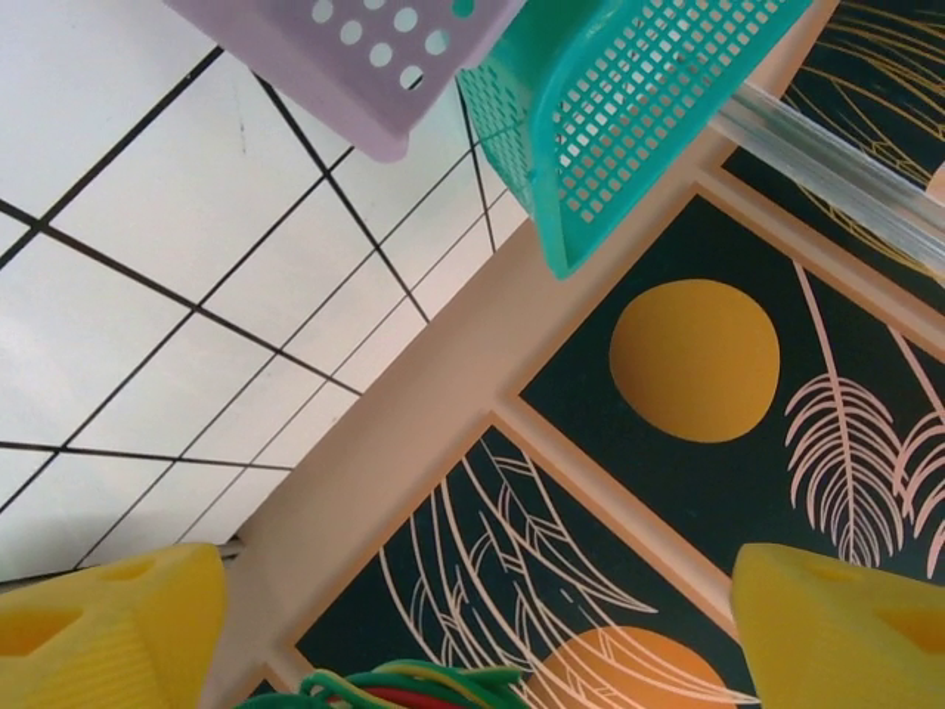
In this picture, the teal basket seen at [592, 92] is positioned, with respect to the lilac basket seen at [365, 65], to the right.
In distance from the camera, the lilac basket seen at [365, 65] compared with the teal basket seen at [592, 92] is closer.
